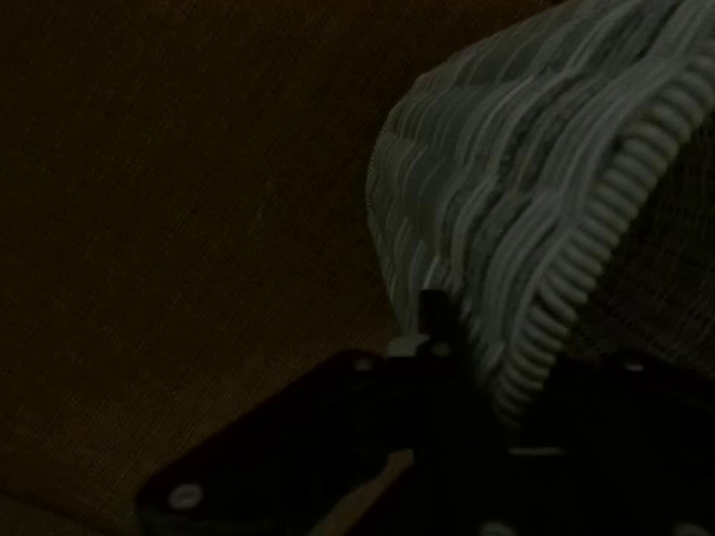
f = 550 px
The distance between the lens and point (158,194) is 418 mm.
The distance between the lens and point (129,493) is 469 mm.
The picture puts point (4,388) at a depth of 440 mm.
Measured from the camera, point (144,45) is 397 mm away.
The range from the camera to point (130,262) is 426 mm.
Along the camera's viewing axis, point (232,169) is 419 mm out.
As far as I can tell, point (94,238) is 421 mm from the camera.
